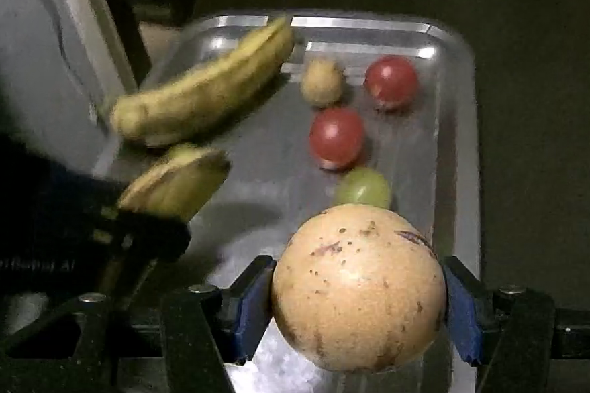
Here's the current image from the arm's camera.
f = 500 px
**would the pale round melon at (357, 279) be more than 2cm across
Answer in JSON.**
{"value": true}

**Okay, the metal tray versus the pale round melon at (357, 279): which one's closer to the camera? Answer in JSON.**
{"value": "pale round melon"}

